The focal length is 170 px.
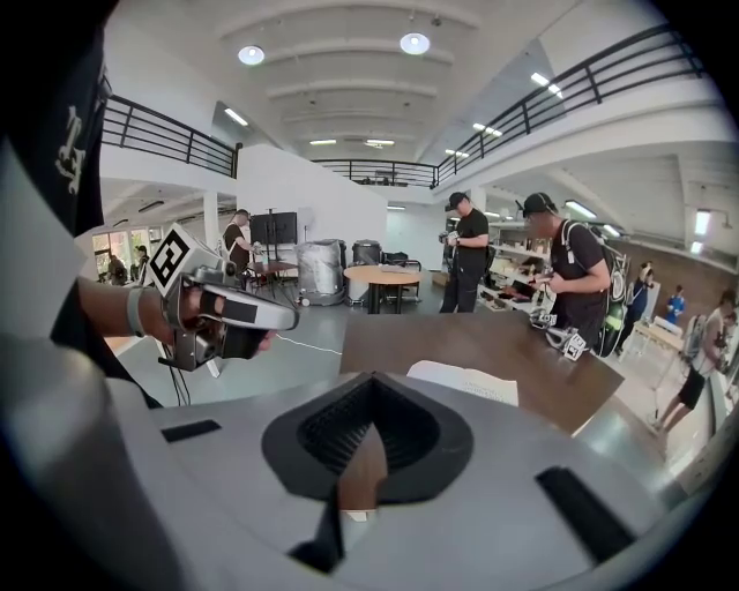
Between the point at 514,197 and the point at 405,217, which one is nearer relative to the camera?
the point at 514,197

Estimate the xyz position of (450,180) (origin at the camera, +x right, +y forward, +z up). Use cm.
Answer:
(203.3, 383.7, 282.0)

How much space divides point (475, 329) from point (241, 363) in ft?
6.758

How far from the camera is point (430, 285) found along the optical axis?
13.495 ft

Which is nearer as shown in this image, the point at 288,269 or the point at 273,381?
the point at 273,381

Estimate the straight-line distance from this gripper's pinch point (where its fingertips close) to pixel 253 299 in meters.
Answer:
0.138

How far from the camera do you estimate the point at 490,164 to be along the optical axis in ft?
7.566

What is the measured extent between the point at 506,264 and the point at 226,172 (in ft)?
22.959

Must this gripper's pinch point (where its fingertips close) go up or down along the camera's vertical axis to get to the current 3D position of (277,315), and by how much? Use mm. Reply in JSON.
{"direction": "up", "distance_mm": 26}

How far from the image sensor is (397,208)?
5.789 meters

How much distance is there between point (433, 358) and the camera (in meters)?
0.607

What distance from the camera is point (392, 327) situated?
0.825 m

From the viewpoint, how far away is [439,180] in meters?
5.115

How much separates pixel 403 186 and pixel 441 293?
406.4 centimetres

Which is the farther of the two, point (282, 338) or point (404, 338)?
point (282, 338)

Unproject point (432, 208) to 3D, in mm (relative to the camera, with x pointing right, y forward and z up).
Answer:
(2219, 5875, 3002)

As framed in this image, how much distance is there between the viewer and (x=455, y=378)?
1.524 feet

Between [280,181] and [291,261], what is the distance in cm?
198.7

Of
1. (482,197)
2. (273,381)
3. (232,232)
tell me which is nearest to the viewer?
(273,381)

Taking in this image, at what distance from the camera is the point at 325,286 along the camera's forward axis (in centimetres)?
284.0

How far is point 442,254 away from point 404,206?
2327mm

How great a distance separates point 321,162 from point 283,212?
9.759 feet

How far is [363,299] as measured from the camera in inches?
112.56

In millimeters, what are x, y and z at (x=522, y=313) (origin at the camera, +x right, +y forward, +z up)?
(997, 939, -156)

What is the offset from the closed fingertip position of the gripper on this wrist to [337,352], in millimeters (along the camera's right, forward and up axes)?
(-365, 1700, -629)

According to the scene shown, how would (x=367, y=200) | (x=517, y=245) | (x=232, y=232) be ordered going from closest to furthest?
(x=232, y=232), (x=517, y=245), (x=367, y=200)

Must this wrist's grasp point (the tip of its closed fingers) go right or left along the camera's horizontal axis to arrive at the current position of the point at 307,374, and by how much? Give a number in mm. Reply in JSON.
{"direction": "left", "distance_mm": 591}
